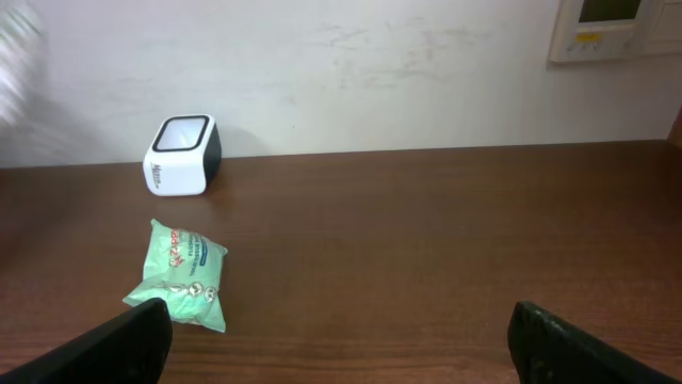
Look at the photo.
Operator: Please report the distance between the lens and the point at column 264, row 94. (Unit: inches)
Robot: That's 22.9 in.
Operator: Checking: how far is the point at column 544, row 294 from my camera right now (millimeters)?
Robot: 318 mm, roughly.
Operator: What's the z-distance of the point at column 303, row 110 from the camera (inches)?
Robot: Close to 23.4 in.
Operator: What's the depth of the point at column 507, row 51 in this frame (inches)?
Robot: About 21.1 in from the camera.
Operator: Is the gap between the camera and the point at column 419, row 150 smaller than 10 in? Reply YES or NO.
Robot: NO.
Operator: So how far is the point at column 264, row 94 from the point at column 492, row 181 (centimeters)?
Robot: Somewhere around 38.9 cm.
